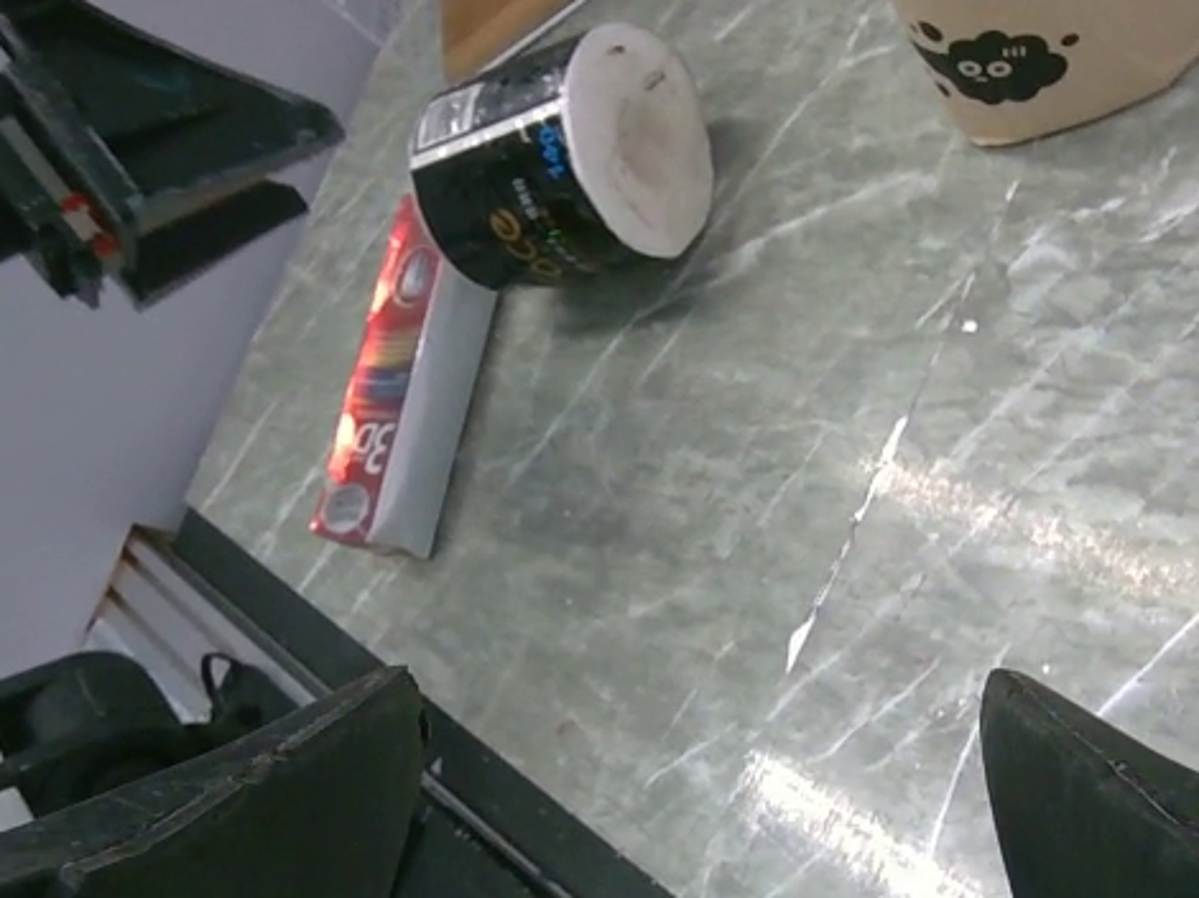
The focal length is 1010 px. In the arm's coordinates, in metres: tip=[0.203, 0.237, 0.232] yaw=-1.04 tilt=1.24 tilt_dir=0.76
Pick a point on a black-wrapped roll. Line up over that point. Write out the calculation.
Black-wrapped roll: pixel (565, 167)
Going straight down, the gripper lands at: (1108, 790)
Error right in the picture ≈ -0.162 m
Error up in the picture ≈ 0.248 m
Picture right, in the arm's axes = (cos(yaw), sin(yaw)) = (cos(-1.04), sin(-1.04)) = (0.506, -0.862)
Picture up, in the arm's axes = (-sin(yaw), cos(yaw)) = (0.862, 0.506)
Move = error right * picture right + error up * picture up = -0.162 * (0.506, -0.862) + 0.248 * (0.862, 0.506) = (0.132, 0.265) m
New position = tip + move = (0.203, 0.237) + (0.132, 0.265) = (0.335, 0.502) m
Distance to move = sqrt(0.132^2 + 0.265^2) = 0.296 m
Already lined up (within 0.02 m)? 0.296 >= 0.02, so no
